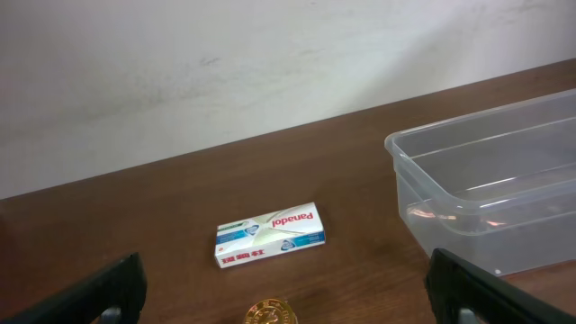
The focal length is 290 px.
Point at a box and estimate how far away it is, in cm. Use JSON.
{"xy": [281, 232], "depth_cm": 32.6}
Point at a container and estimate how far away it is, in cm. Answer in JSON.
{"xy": [484, 163], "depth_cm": 33.2}
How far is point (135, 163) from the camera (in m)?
0.637
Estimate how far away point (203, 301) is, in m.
0.297
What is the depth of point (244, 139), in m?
0.639
